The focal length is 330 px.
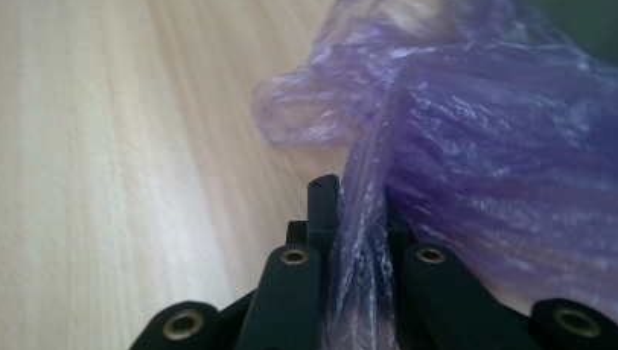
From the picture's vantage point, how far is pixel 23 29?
0.17 metres

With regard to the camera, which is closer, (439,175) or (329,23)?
(439,175)

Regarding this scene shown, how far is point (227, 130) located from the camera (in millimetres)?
134

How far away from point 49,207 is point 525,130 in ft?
0.56

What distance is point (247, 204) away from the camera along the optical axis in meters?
0.12

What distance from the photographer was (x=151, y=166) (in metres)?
0.13

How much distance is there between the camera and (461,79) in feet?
0.41

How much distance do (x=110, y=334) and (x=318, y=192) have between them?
0.08 m

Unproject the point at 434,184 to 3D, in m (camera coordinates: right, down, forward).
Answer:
(0.040, 0.003, 0.104)

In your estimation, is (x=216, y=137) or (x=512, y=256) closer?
(x=512, y=256)

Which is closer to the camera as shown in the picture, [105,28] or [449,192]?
[449,192]

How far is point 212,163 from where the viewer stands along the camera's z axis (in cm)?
12.7

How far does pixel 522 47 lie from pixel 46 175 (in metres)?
0.20

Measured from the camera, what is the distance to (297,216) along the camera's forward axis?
0.326 feet

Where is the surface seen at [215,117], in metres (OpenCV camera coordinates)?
(-0.038, -0.023, 0.137)

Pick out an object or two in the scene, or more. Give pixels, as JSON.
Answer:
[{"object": "film", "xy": [486, 168]}]

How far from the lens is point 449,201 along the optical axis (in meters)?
0.10

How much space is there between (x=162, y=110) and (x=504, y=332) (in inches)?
5.43
